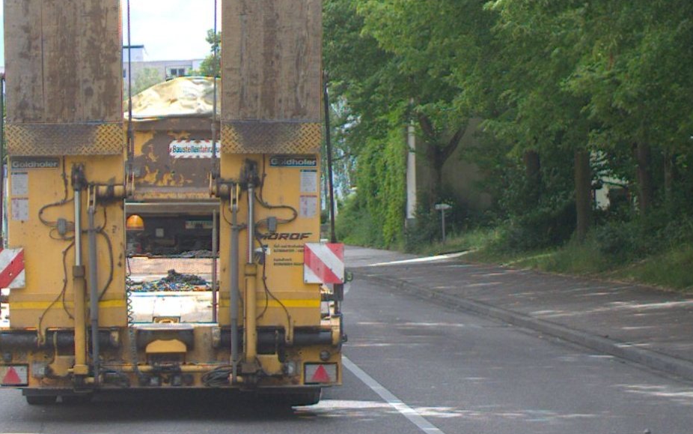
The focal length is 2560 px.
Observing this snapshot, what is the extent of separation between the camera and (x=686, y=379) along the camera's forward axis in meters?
23.9

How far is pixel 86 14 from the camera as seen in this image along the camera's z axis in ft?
57.7

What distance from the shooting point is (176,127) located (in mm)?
28886

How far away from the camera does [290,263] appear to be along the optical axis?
17800mm

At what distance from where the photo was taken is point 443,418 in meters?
19.1

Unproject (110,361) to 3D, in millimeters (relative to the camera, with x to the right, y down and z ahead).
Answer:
(-1650, 1004, 17847)

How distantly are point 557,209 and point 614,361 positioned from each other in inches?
1523

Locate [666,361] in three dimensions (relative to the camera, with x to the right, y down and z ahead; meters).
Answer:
(3.21, 1.44, 25.94)

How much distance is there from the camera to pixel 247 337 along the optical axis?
18.0 metres

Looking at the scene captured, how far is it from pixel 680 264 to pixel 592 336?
1213 cm

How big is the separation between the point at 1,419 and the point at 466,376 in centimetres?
641

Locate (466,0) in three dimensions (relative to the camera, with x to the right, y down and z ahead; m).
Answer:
(1.87, -3.34, 40.18)

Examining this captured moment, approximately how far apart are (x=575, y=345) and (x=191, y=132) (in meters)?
5.05

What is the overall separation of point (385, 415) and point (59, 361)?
9.34 feet

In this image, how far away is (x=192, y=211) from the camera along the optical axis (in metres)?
28.8

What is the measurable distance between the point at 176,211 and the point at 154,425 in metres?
10.6

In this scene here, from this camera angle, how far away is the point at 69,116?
17612 millimetres

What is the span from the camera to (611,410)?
1994 centimetres
